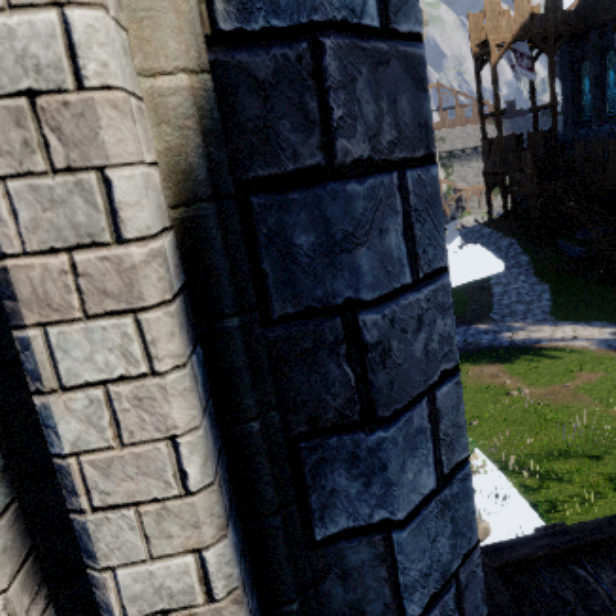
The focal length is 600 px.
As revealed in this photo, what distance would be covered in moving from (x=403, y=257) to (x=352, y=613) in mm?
785

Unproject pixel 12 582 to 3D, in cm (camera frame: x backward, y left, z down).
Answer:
(-100, 47, 44)

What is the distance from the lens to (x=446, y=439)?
1390 millimetres

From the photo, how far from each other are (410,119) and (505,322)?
27.4 m

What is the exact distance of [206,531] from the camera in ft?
3.06

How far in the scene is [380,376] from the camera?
1.18 m

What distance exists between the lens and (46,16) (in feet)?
2.55

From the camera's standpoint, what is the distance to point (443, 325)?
53.8 inches

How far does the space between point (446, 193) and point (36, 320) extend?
7823cm

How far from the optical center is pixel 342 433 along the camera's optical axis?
1.22 metres

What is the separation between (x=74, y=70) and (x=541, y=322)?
27674mm

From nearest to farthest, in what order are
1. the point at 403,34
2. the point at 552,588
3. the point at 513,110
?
the point at 403,34 → the point at 552,588 → the point at 513,110

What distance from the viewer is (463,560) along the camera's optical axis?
1.47 m

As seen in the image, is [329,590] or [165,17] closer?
[165,17]

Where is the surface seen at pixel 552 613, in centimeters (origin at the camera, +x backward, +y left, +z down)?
(-244, -105, 130)

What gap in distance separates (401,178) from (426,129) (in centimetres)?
15

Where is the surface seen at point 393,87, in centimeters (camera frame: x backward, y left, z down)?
(-120, -18, -43)

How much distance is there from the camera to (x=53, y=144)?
81 centimetres

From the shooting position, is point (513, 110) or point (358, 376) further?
point (513, 110)

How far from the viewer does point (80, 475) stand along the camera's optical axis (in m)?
0.90

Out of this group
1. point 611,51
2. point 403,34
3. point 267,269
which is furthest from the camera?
point 611,51

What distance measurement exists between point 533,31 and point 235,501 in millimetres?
42757

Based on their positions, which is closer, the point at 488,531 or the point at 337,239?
the point at 337,239
